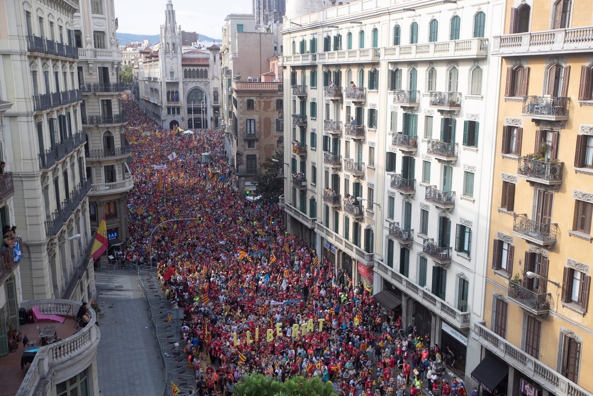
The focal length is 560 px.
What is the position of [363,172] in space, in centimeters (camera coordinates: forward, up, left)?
(4506, 207, -541)

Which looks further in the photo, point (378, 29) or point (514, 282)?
point (378, 29)

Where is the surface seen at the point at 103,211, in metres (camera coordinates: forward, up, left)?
(54.81, -1.34, 19.03)

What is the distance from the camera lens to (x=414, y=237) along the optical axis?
3897cm

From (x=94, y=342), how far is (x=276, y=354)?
51.5 ft

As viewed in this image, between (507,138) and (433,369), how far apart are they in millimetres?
14000

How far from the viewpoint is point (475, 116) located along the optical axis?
32219 mm

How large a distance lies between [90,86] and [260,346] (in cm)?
3083

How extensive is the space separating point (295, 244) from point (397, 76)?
22.7 meters

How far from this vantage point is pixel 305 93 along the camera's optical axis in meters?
55.1

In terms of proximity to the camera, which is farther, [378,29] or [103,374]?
[378,29]

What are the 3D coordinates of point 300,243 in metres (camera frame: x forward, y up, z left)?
(59.66, -4.84, -0.41)

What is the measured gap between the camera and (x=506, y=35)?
94.9 ft

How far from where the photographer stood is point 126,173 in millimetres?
58375

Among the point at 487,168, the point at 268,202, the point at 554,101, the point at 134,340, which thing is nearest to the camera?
the point at 554,101

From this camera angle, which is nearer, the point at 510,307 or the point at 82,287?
the point at 510,307

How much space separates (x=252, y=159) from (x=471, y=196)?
47961 millimetres

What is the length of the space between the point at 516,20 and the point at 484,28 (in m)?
2.64

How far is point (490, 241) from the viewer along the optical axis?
3167 centimetres

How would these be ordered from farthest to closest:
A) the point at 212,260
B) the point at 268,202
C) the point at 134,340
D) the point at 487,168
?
the point at 268,202
the point at 212,260
the point at 134,340
the point at 487,168

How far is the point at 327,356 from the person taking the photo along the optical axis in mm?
33844

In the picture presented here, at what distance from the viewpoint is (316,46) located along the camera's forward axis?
175 ft

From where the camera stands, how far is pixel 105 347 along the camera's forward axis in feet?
121
